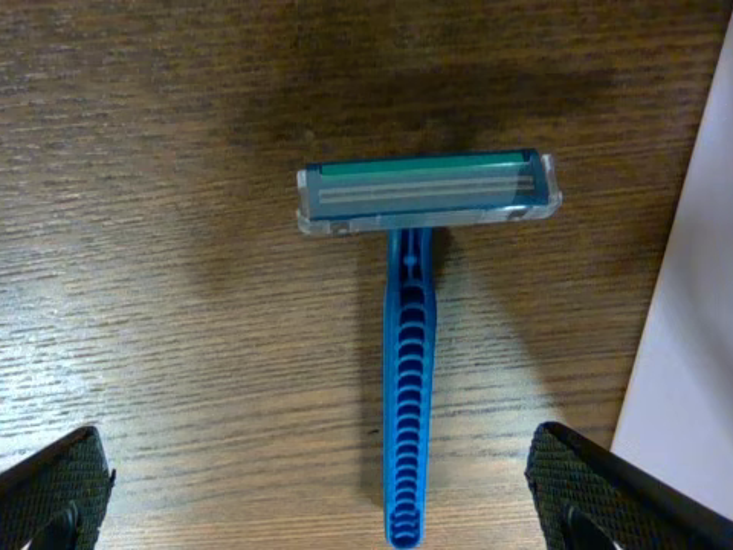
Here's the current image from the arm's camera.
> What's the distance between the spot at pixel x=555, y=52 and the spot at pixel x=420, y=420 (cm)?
8.2 centimeters.
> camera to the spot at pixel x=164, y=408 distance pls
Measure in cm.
12.4 centimeters.
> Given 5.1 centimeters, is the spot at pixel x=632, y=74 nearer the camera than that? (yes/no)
No.
